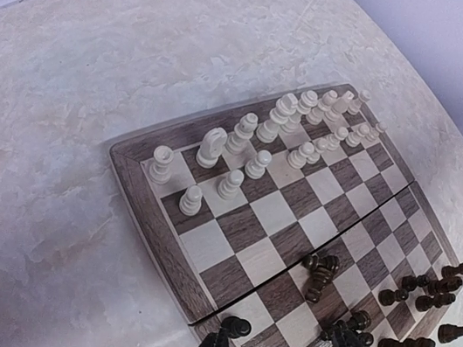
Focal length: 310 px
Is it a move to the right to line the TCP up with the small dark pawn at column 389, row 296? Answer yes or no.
yes
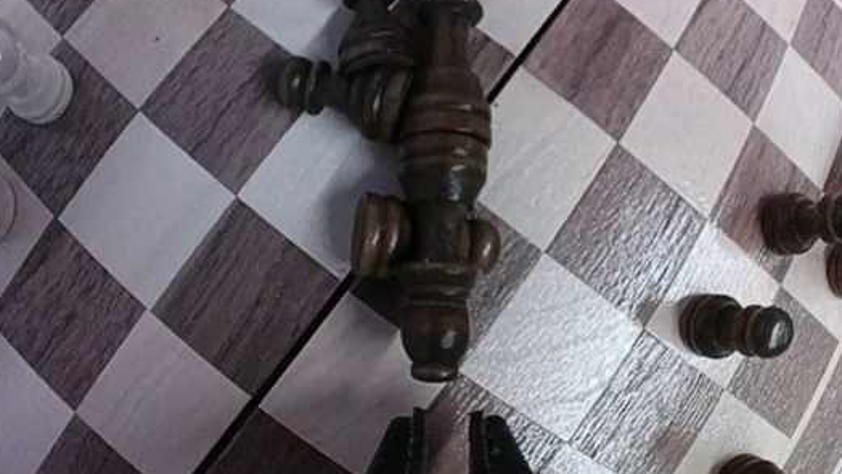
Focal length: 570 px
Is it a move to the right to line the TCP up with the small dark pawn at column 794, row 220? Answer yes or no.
yes
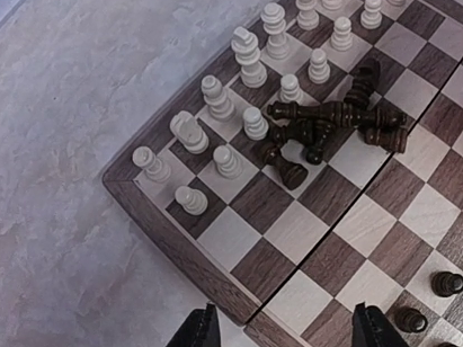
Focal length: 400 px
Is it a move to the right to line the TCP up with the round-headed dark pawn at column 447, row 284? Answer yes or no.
yes
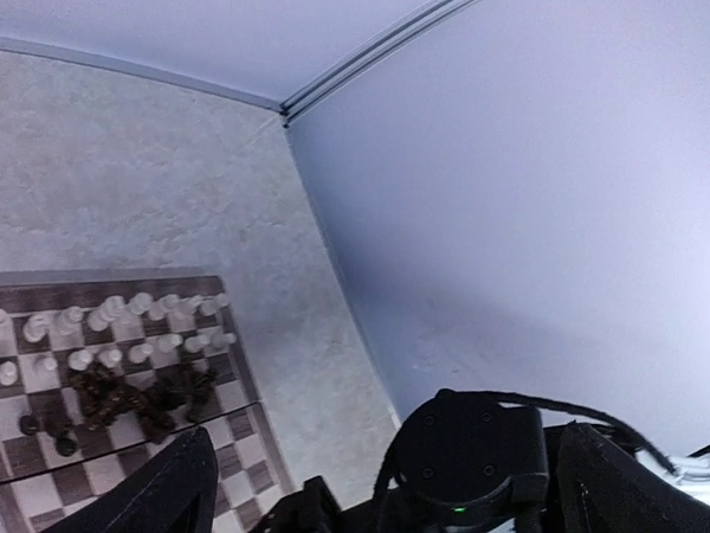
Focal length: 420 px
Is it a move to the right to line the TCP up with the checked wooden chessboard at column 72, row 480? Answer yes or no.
no
